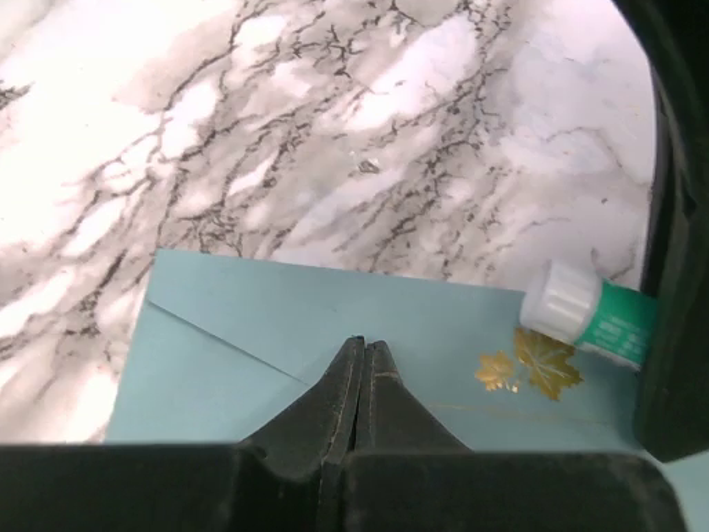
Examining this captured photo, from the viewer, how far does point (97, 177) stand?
17.5 centimetres

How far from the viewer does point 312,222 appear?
0.172m

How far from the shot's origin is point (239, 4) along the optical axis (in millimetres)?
213

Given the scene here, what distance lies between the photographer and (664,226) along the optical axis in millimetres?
124

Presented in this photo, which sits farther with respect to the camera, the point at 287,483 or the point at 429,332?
the point at 429,332

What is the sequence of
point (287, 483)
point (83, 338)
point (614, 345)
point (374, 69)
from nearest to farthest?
point (287, 483)
point (614, 345)
point (83, 338)
point (374, 69)

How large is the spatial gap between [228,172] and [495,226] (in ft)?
0.292

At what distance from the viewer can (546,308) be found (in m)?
0.125

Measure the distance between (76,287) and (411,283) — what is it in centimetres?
9.7

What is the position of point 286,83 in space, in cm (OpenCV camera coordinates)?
(-2.4, -6.5, 19.7)

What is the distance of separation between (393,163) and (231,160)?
0.054 metres

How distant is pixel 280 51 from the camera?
204mm

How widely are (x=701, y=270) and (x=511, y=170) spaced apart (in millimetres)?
100

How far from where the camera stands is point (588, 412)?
0.488 ft

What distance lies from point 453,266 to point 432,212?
0.020 meters

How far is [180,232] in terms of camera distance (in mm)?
169

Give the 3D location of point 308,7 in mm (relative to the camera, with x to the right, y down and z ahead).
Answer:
(-18, -101, 215)

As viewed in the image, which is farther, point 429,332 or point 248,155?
point 248,155

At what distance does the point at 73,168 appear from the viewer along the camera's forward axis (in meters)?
0.176

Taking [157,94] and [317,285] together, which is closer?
[317,285]

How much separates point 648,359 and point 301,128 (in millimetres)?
130

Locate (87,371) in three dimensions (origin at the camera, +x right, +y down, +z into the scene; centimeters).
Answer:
(-7.2, 2.9, 14.9)

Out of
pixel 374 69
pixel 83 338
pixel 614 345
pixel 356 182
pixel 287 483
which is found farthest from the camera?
pixel 374 69
